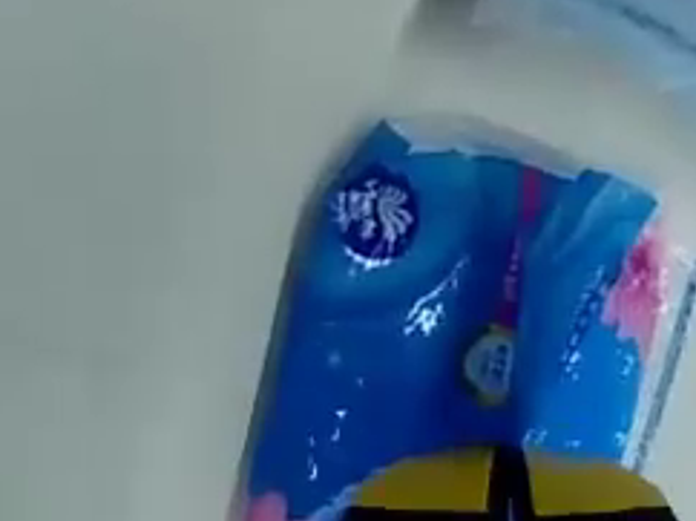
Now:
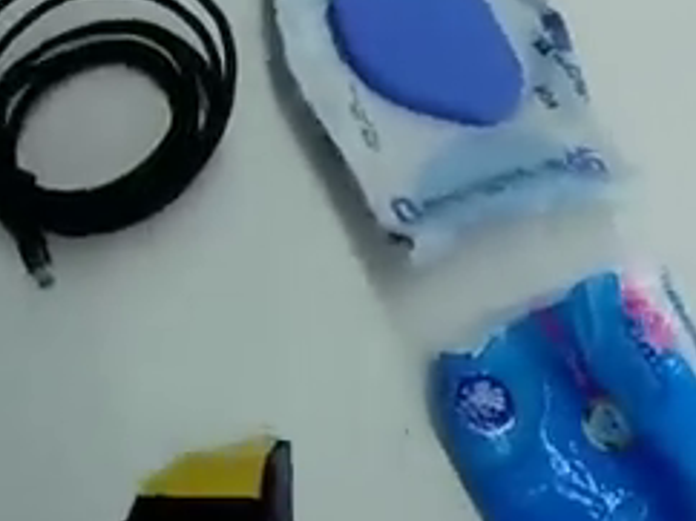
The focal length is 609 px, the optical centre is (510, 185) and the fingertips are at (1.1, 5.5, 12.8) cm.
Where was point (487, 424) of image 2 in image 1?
[357, 241]
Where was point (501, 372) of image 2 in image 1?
[427, 198]
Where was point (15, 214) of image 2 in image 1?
out of view
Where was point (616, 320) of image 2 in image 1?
[603, 255]
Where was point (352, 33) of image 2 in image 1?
out of view
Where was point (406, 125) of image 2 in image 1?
out of view
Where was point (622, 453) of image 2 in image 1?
[481, 411]
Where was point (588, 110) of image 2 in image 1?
out of view
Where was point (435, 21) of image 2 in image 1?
out of view
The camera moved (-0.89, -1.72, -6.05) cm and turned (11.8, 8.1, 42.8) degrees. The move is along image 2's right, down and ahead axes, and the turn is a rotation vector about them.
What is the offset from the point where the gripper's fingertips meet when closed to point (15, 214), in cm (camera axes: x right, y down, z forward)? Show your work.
Same point in image 1: out of view, so can't triangulate
Depth ~ 16.2 cm
Right of the camera ~ -17.4 cm
Down from the camera ~ 1.0 cm
Offset = (right, down, depth) - fingertips = (-17.4, 1.0, 16.2) - (1.1, 5.5, 12.8) = (-18.5, -4.5, 3.4) cm
Between the fingers? no
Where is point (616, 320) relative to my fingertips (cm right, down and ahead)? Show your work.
Same point in image 1: (603, 255)
Lens distortion: too large to triangulate
Depth ~ 17.7 cm
Right of the camera = (x - centre x) * depth / focal length = (616 - 510) * 17.7 / 609 = 3.1 cm
Down from the camera = (y - centre y) * depth / focal length = (320 - 185) * 17.7 / 609 = 3.9 cm
Offset = (right, down, depth) - fingertips = (3.1, 3.9, 17.7) - (1.1, 5.5, 12.8) = (2.0, -1.6, 4.9) cm
Between the fingers? no
